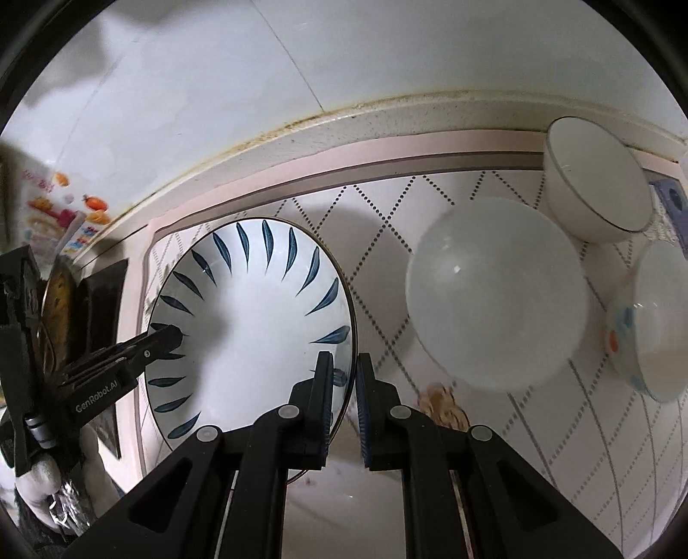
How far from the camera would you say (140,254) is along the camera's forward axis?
36.9 centimetres

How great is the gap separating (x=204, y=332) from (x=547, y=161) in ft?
0.988

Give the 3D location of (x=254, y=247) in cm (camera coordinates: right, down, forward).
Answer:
(-6.2, -3.3, 17.7)

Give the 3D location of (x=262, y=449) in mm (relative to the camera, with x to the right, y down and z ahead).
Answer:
(-22, 42, 60)

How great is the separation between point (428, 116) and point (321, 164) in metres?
0.124

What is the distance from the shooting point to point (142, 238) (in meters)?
0.380

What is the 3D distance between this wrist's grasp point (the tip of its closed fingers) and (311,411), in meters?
0.049

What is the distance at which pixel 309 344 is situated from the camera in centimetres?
15.6

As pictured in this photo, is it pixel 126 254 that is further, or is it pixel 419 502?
pixel 126 254

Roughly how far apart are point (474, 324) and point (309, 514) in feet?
0.732

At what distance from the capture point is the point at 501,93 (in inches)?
6.50

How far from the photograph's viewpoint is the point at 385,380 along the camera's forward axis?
0.191 meters

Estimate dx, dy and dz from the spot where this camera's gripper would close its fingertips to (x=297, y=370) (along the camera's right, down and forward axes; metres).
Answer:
(-0.029, 0.010, 0.028)

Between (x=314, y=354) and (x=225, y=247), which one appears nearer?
(x=314, y=354)

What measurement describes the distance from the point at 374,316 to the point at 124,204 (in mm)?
471

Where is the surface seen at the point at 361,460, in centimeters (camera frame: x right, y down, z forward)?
(1.5, 13.3, 18.2)

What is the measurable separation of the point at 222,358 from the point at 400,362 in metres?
0.134

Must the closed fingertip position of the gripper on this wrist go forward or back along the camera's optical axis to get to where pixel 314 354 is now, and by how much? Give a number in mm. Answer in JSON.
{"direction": "forward", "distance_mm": 24}

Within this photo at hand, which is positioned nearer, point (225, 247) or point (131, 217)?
point (225, 247)

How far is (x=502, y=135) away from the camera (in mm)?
198

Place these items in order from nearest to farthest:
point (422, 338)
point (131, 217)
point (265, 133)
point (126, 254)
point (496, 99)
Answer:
point (422, 338), point (496, 99), point (265, 133), point (131, 217), point (126, 254)

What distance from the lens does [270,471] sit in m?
0.052

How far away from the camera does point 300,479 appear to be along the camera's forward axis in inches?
7.66

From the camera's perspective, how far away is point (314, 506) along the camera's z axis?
7.22 inches

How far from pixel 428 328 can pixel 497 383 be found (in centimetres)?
5.1

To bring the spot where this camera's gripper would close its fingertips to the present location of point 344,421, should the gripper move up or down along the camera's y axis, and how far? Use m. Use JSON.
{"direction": "down", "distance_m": 0.066}

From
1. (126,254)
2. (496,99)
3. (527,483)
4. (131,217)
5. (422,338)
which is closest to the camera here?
(527,483)
